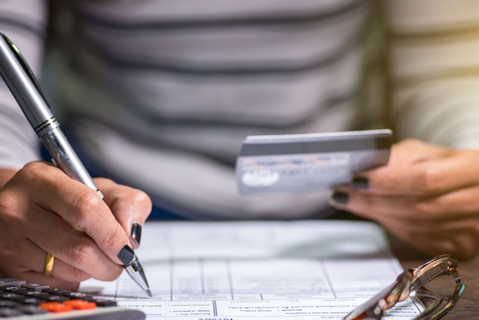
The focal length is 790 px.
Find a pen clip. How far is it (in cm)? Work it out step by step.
Position in the image: (24, 65)
Edges: (3, 33), (48, 104)
Size in pixels = sqrt((48 - 3)^2 + (104 - 33)^2) = 84 px
Physical size: about 4.1 cm
Depth = focal length * physical size / size in pixels = 790 * 4.1 / 84 = 38.6 cm
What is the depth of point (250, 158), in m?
0.429
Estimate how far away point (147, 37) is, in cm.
59.1
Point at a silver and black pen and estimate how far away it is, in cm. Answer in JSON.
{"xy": [48, 127], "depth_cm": 38.9}
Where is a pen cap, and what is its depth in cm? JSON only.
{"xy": [19, 81], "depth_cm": 38.5}
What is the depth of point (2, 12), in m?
0.538
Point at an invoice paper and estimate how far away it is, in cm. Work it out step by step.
Position in the image: (258, 271)
Edges: (82, 283), (400, 269)
Size in pixels = sqrt((400 - 82)^2 + (283 - 269)^2) = 318 px
Physical size: about 17.7 cm
Depth = focal length * physical size / size in pixels = 790 * 17.7 / 318 = 44.0 cm
